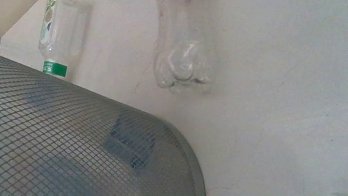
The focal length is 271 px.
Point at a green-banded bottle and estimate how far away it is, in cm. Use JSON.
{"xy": [62, 25], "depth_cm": 43.0}
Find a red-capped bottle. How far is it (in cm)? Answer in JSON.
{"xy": [184, 29], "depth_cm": 29.6}
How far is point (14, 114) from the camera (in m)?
0.157
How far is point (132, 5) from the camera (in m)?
0.382
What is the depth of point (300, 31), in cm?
22.1
